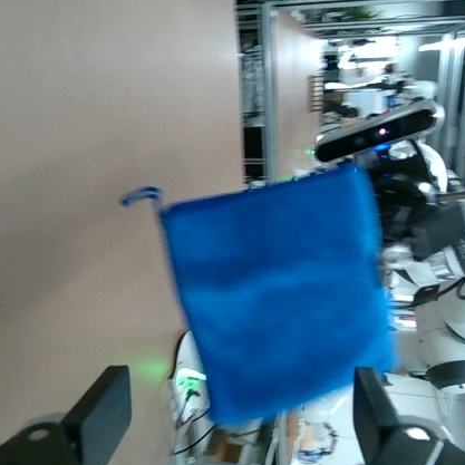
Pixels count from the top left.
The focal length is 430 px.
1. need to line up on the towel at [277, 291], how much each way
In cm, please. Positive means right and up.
1.5, 2.3
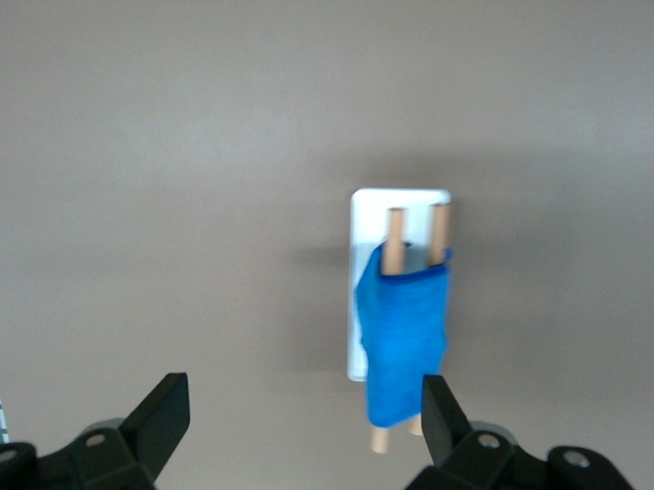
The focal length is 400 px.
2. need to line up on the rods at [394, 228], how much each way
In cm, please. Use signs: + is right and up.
6.3, 6.5
